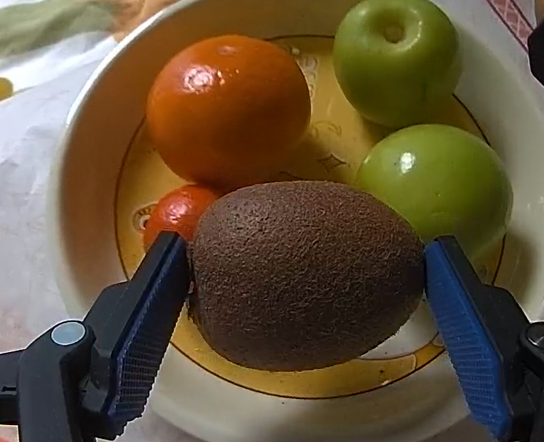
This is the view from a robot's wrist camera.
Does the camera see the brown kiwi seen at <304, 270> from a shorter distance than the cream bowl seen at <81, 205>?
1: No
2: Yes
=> 2
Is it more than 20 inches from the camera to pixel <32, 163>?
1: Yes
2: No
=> 2
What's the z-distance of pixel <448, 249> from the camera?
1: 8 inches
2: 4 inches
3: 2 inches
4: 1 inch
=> 2
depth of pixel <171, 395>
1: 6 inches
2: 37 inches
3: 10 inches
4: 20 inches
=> 1
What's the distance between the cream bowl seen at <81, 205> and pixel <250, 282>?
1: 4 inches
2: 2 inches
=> 1
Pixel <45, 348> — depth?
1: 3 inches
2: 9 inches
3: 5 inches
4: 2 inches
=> 1
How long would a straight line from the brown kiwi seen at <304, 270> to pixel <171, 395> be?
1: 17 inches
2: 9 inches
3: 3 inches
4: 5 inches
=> 3
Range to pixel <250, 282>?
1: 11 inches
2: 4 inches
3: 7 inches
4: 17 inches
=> 2
